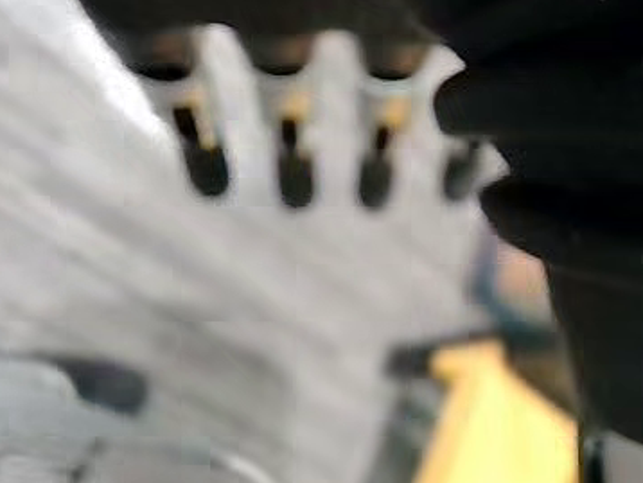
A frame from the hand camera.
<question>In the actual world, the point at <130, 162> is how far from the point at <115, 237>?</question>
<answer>It's about 82 mm.</answer>
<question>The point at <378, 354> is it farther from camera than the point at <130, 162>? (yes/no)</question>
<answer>yes</answer>
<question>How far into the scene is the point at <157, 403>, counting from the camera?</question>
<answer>Looks like 515 mm.</answer>
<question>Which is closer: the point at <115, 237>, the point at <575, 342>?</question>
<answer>Going with the point at <575, 342>.</answer>
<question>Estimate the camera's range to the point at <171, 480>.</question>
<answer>Around 176 mm.</answer>
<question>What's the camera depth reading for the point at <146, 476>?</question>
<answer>175 mm, roughly.</answer>
